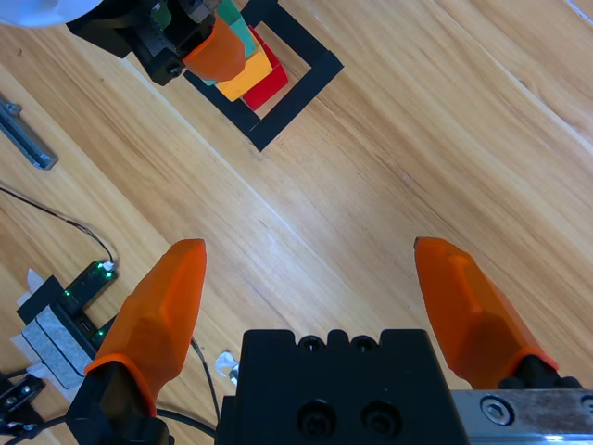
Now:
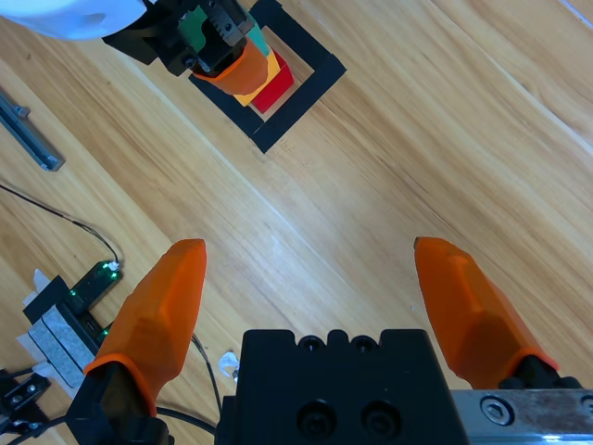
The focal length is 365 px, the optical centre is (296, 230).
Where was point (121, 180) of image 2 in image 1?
[116, 178]
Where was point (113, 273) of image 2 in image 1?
[108, 272]
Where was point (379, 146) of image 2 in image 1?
[377, 143]
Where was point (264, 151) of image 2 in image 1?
[260, 149]
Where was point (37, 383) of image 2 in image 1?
[32, 384]
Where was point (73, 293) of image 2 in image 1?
[67, 293]
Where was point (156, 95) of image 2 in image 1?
[150, 93]
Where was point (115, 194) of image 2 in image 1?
[109, 193]
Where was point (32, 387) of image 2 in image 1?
[27, 389]
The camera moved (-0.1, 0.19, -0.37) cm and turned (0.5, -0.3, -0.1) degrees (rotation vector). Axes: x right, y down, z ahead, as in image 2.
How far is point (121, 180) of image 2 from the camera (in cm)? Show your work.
In image 1: (116, 178)
Lens distortion: small
Without the rotation = (116, 178) rotated by (-0.5, 0.3, 0.1) degrees = (119, 181)
Disparity in x = 119 - 121 = -2 px, too small to triangulate
Depth by eye: about 34.5 cm
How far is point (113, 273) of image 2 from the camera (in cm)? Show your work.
In image 1: (108, 272)
Lens distortion: small
Without the rotation = (108, 272) rotated by (-0.5, 0.3, 0.1) degrees = (110, 275)
Disparity in x = 110 - 113 = -3 px, too small to triangulate
Depth by eye: about 33.7 cm
